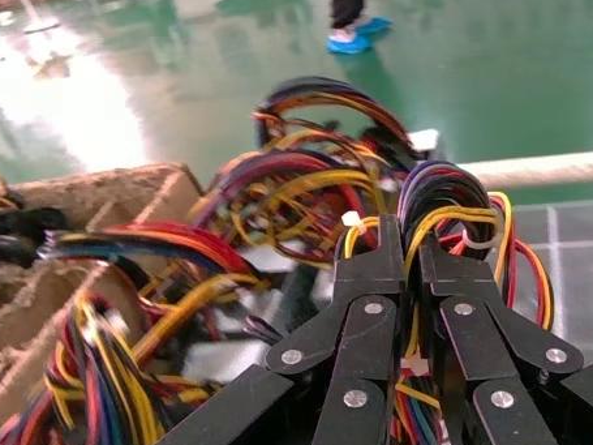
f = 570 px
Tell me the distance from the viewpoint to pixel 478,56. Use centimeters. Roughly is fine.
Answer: About 288 centimeters.
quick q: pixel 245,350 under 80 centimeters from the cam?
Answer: Yep.
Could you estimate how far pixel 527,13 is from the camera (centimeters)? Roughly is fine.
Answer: About 316 centimeters.
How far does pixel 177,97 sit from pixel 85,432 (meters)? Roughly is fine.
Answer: About 3.49 meters.
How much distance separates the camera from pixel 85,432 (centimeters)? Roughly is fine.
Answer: About 25 centimeters.
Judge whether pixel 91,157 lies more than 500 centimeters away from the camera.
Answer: Nope.
